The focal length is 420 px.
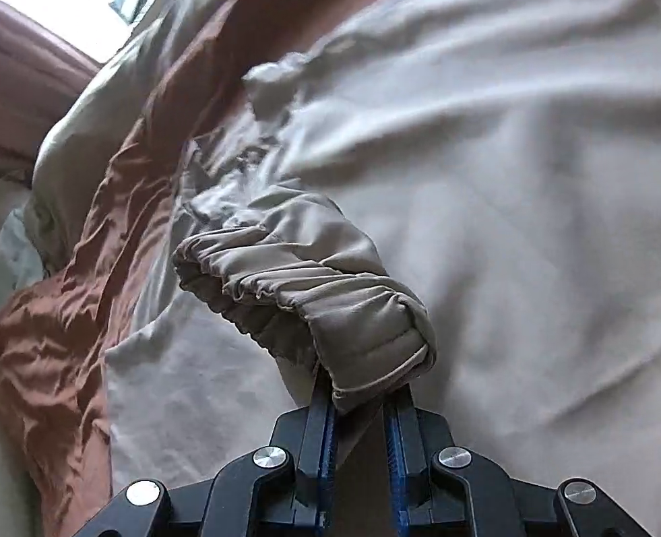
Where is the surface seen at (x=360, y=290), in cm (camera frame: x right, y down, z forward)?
(0.7, 0.6, 10.3)

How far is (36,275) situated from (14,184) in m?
0.620

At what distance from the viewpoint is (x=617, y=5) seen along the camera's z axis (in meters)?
0.152

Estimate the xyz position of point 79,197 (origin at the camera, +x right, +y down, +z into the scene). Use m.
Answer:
(-0.572, -0.158, 0.815)

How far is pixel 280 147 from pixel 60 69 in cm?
133.0

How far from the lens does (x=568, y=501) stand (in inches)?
2.13

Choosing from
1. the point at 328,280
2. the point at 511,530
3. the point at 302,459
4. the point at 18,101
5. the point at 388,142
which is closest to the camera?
the point at 511,530

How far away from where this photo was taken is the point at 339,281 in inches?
4.09

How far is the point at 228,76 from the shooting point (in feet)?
1.550

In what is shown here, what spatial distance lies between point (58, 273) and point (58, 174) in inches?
9.48

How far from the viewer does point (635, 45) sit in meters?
0.144

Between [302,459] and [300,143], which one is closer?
[302,459]

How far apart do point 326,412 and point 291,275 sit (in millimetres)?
36

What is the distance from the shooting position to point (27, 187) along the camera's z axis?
1.261 metres

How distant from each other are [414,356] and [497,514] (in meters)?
0.048

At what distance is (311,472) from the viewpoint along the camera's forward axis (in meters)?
0.069

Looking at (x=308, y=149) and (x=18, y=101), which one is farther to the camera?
(x=18, y=101)

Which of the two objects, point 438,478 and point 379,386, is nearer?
point 438,478

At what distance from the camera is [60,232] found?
0.858 m

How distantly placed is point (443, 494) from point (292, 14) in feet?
1.632

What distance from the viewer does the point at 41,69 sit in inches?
40.52

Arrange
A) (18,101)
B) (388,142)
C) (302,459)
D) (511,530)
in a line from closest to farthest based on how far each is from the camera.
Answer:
1. (511,530)
2. (302,459)
3. (388,142)
4. (18,101)

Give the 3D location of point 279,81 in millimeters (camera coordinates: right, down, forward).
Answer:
(-43, -150, 311)
